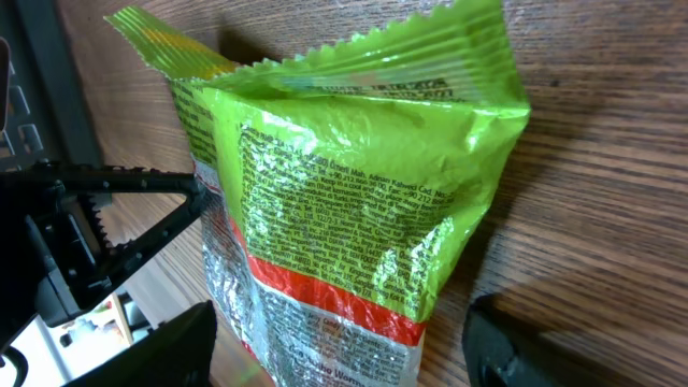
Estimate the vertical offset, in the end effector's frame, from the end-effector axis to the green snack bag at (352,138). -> Up 5.0 cm.
